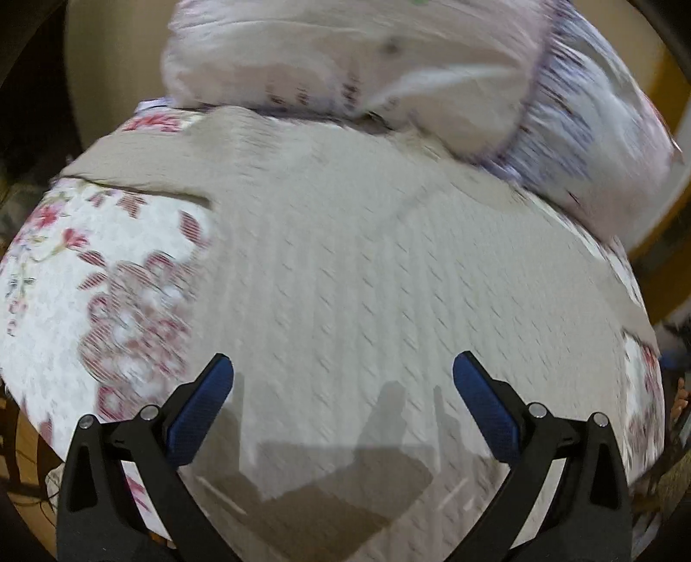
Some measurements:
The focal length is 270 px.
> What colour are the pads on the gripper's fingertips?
Dark blue
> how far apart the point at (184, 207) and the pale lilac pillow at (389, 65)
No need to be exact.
11 inches.
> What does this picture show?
A light beige knitted sweater is laid out on a floral sheet with pillows behind it, and two gripper fingers reach in from the bottom of the view.
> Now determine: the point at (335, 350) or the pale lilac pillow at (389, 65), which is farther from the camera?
The pale lilac pillow at (389, 65).
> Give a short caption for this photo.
Beige sweater spread on a bed
